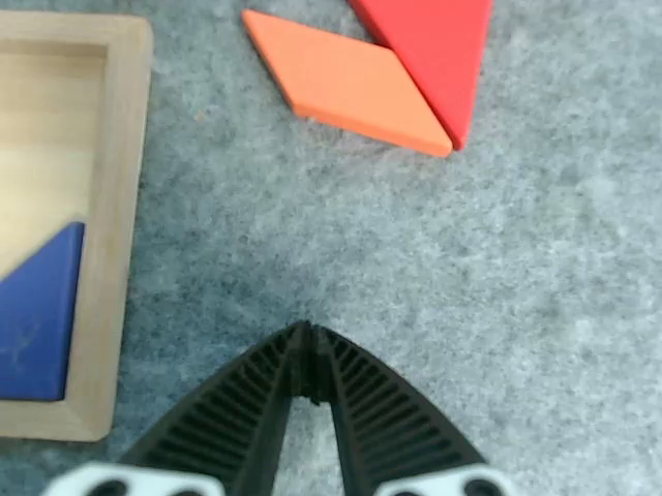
### dist the orange parallelogram located at (352, 93) to the dark blue triangle located at (36, 321) in cm?
10.7 centimetres or so.

### In the actual world, the red triangle located at (434, 42) is how far from the spot at (378, 429) in cm?
11.2 centimetres

### Camera-to-red triangle located at (434, 42) range in cm?
Maybe 14.1 centimetres.

